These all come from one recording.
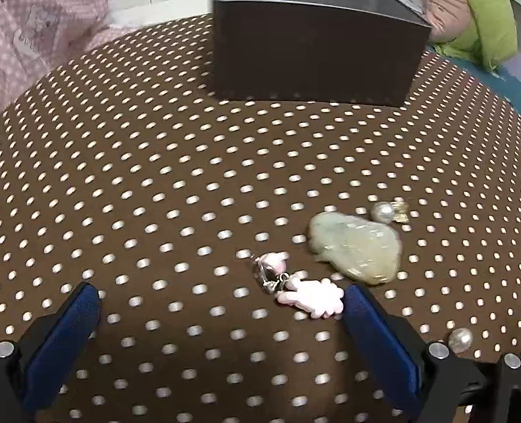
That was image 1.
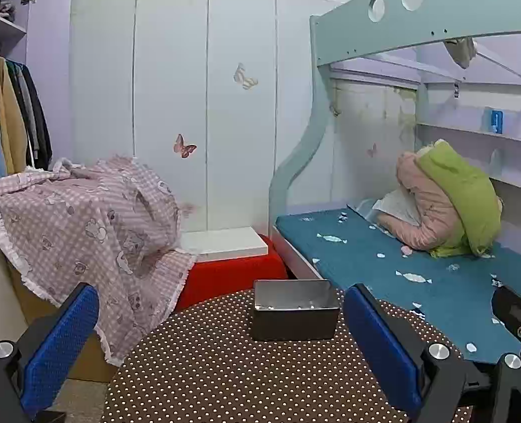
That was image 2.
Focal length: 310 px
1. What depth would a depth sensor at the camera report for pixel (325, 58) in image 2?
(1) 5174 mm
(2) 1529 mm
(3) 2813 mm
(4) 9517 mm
2
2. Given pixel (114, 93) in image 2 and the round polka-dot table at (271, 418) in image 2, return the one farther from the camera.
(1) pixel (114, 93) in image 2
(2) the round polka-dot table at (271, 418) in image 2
1
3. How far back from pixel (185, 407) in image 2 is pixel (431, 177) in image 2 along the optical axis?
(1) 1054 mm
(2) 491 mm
1
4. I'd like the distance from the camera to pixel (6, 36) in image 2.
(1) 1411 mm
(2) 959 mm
2
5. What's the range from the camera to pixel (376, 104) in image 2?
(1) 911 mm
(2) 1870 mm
2
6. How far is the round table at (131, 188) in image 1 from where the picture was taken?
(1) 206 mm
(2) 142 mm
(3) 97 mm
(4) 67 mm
2
